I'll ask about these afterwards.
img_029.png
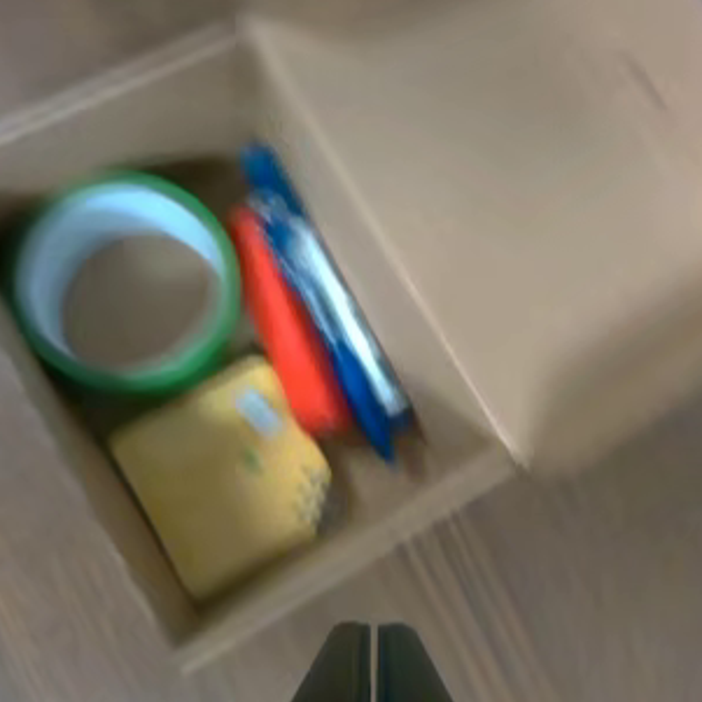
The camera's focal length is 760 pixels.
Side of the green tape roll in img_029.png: left.
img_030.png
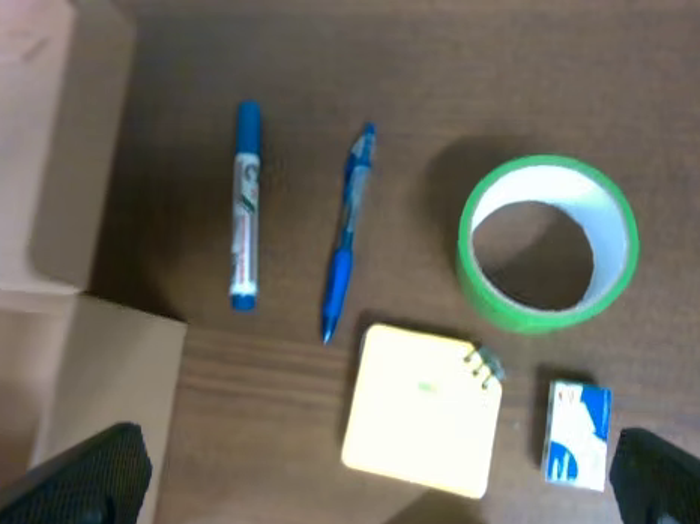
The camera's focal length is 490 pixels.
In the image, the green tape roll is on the right.
